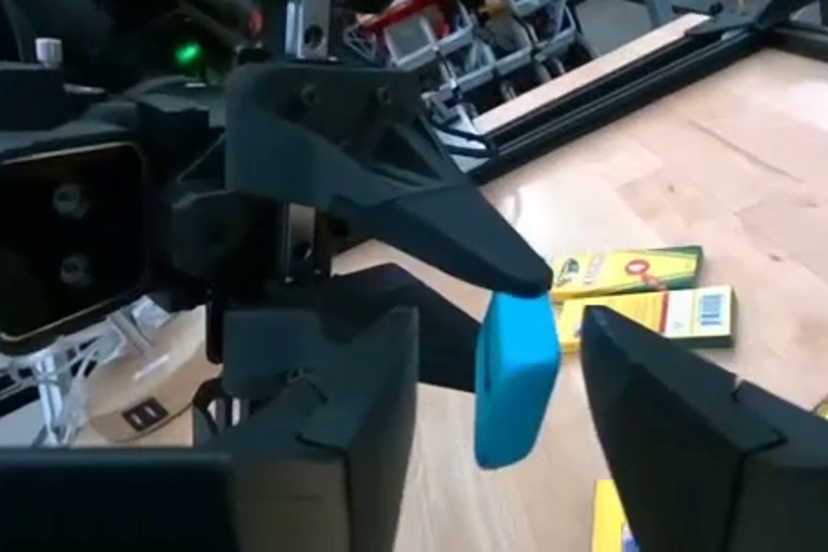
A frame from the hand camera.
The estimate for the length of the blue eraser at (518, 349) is 3.0 cm.
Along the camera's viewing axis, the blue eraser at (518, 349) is 10.4 cm out.
